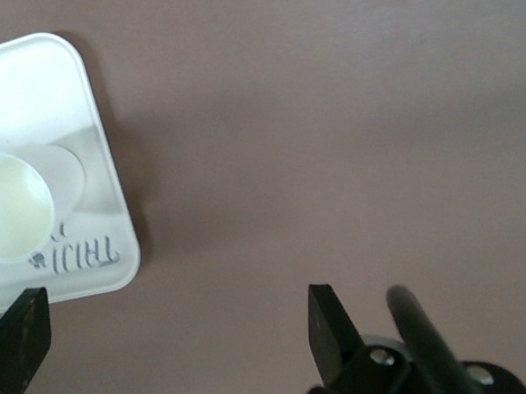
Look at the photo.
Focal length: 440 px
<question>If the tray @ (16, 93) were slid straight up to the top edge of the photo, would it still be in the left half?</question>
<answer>Yes</answer>
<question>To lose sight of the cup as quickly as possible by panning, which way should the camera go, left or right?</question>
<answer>Right</answer>
